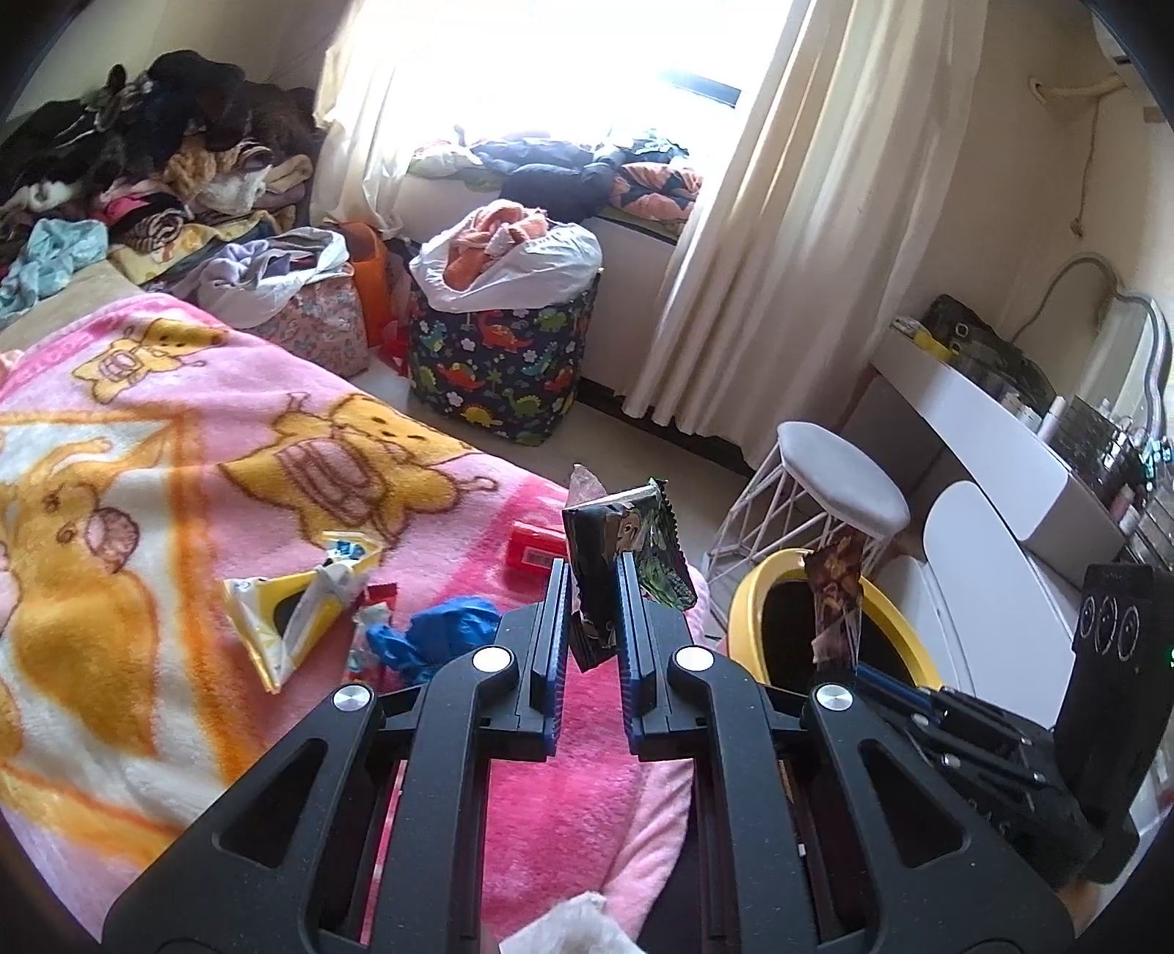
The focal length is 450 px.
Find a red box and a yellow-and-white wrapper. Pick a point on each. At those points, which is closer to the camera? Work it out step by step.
Red box: pixel (536, 549), depth ~ 30.6 cm
Yellow-and-white wrapper: pixel (294, 617), depth ~ 19.8 cm
Comparison: 19.8 < 30.6
Answer: yellow-and-white wrapper
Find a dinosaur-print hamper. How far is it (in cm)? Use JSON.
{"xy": [507, 368], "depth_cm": 114.1}
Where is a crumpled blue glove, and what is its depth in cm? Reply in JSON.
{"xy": [441, 632], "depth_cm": 21.7}
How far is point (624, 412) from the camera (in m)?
1.409
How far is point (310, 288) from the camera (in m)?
1.029
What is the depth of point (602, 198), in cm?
123.8
